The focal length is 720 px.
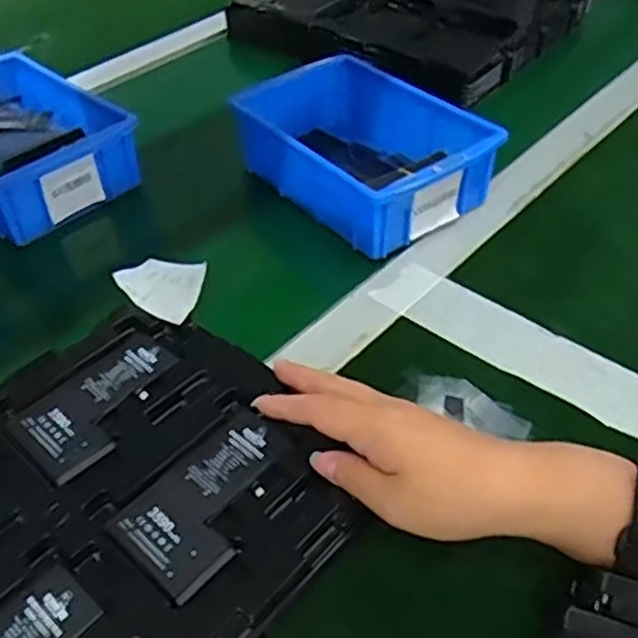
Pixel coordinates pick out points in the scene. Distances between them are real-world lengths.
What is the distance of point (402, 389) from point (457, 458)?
11.7 centimetres

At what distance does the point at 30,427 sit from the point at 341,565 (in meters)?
0.20

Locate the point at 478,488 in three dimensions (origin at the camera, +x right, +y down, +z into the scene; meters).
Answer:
(0.073, 0.077, 0.329)

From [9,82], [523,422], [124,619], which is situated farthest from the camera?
[9,82]

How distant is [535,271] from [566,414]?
5.63 inches

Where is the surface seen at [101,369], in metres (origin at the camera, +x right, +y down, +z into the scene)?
(-0.134, 0.031, 0.445)

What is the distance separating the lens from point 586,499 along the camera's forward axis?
12.66 inches

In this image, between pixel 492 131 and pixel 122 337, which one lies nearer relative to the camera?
pixel 122 337

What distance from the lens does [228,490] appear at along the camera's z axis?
14.93 inches

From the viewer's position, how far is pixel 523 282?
538mm

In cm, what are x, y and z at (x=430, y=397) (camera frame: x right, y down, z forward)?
(6.8, 4.8, 44.2)

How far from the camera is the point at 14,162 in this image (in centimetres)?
58.8

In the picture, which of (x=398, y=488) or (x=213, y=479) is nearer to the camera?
(x=398, y=488)

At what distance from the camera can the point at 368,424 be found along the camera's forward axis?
0.35 m

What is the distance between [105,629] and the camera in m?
0.33

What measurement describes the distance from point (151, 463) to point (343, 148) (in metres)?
0.35

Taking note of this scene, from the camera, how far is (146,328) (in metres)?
0.47

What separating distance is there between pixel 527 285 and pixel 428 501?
0.831ft

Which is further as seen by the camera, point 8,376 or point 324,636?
point 8,376

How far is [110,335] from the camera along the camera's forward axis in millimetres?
464

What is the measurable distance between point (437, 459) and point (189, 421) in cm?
15.1

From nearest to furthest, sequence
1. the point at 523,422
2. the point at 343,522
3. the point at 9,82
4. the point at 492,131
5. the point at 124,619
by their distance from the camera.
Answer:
1. the point at 124,619
2. the point at 343,522
3. the point at 523,422
4. the point at 492,131
5. the point at 9,82

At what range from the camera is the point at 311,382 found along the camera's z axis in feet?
1.32
